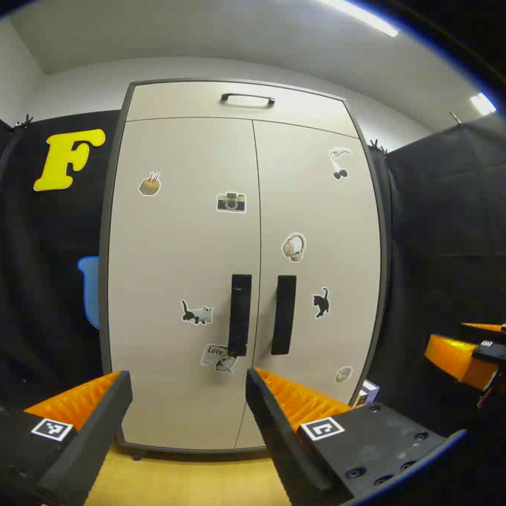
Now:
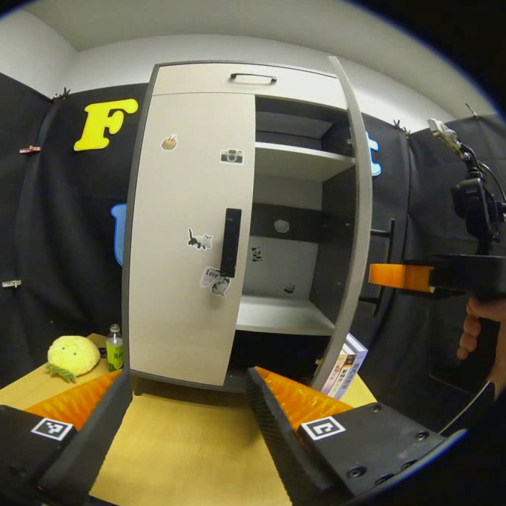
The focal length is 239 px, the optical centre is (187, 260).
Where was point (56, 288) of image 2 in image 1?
[24, 349]
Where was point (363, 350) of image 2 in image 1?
[374, 388]
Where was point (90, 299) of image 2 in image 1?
[62, 363]
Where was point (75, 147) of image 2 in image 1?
[36, 186]
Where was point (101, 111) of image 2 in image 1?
[64, 143]
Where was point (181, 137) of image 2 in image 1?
[164, 176]
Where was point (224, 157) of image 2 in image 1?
[221, 203]
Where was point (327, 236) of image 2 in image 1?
hidden
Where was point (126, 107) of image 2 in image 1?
[93, 139]
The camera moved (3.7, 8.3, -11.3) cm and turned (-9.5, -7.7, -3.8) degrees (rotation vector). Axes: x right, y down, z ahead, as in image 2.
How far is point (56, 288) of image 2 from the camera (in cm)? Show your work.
Same point in image 1: (24, 349)
Lens distortion: too large to triangulate
Depth ≈ 99.6 cm
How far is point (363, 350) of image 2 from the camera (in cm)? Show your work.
Same point in image 1: (374, 388)
Lens distortion: too large to triangulate
Depth ≈ 48.7 cm
